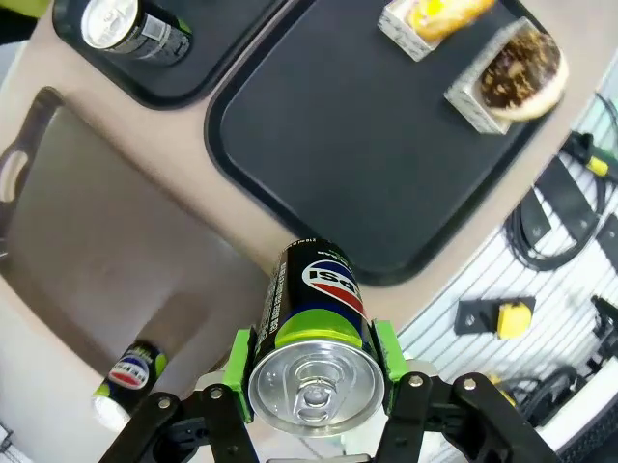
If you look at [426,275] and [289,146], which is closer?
[289,146]

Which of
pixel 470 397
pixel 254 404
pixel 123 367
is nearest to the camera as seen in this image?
pixel 470 397

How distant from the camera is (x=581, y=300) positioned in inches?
20.71

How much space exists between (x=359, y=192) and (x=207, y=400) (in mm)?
267

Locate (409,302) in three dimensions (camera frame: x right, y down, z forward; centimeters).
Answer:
(11.1, 7.3, 36.7)

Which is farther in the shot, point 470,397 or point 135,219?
point 135,219

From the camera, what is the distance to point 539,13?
0.268 m

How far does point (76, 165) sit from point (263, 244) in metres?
0.240

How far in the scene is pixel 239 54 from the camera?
30.3 cm

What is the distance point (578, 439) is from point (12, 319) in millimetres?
1179

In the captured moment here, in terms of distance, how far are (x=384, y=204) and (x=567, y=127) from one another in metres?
0.238

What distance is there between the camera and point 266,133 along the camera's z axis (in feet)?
1.059

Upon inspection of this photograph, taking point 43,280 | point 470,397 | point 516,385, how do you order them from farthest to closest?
point 516,385, point 43,280, point 470,397

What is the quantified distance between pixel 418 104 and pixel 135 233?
1.067ft

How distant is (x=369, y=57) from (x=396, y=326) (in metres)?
0.285

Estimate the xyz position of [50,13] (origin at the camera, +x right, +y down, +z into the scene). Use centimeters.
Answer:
(-32.2, -27.7, 28.2)

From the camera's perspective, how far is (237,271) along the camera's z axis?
0.363m

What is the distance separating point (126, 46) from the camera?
0.690ft

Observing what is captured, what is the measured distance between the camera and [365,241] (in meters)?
0.348

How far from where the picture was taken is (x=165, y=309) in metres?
0.382

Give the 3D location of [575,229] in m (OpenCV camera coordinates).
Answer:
(0.454, -0.011, 0.472)

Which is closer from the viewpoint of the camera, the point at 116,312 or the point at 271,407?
the point at 271,407

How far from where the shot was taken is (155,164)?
0.336m
